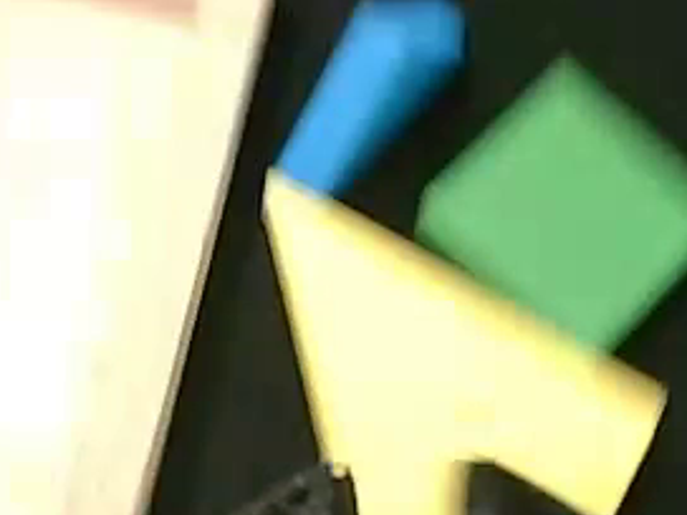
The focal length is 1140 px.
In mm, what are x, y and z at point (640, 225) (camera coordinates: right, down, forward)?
(47, -5, 178)

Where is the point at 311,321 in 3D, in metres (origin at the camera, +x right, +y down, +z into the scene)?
(-0.005, 0.010, 0.175)

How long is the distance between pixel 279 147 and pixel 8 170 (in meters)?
0.041

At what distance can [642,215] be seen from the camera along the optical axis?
17.9 centimetres

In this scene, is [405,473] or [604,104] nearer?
[405,473]

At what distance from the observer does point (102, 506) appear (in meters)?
0.158

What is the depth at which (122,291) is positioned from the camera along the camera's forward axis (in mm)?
172

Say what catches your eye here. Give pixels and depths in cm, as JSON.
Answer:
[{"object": "yellow triangle", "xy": [455, 379], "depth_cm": 17.2}]

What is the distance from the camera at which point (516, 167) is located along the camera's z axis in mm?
181

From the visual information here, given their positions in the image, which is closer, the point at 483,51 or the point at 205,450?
the point at 205,450

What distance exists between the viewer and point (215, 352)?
0.173 m

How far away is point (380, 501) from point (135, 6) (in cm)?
9.0

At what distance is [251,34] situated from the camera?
19.0cm

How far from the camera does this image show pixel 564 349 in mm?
174

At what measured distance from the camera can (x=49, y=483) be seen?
6.30 inches

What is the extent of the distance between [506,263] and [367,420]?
0.105 ft

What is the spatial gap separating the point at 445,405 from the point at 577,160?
45 millimetres
